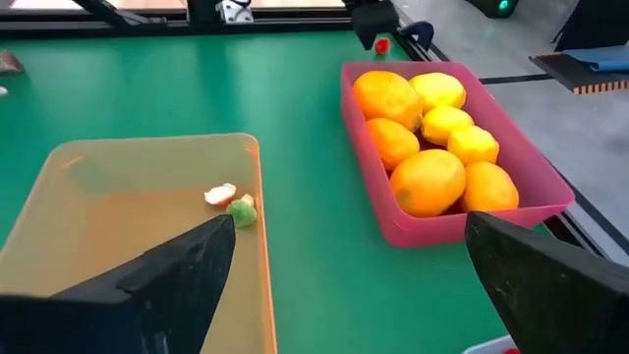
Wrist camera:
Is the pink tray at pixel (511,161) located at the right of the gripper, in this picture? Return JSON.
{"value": true}
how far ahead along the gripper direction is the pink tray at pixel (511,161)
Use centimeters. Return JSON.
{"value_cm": 25.9}
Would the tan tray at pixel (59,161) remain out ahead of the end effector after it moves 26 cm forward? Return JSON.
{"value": false}
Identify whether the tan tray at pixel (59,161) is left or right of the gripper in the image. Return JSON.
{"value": "left"}
